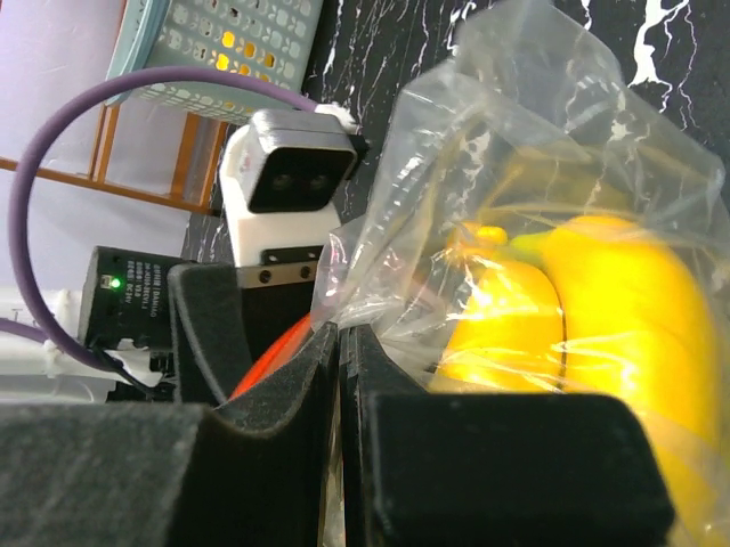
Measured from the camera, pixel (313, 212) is 8.6 inches away.
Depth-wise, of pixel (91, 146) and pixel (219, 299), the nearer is pixel (219, 299).
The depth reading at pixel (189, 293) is 6.3 inches.
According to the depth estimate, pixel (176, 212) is 31.1 inches from the camera.
